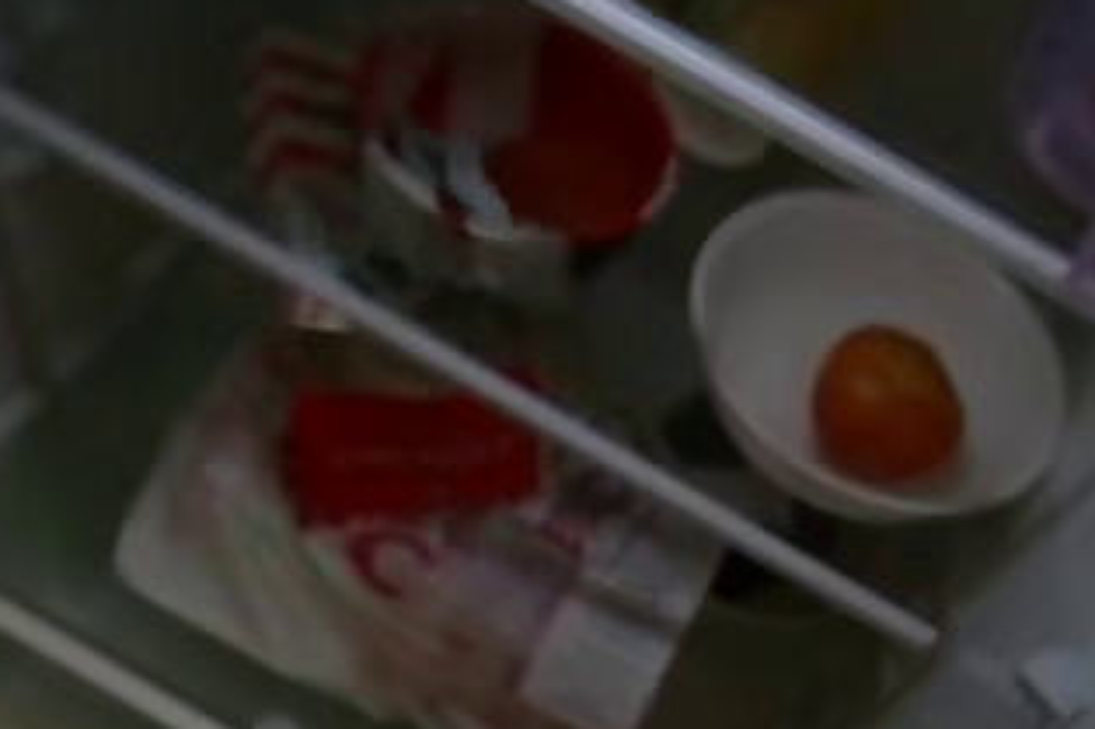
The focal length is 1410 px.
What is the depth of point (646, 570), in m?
0.692
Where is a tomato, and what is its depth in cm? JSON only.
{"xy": [887, 406], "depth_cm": 57.1}
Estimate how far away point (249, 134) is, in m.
0.659
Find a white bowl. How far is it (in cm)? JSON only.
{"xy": [810, 266], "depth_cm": 62.0}
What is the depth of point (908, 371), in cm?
57.7
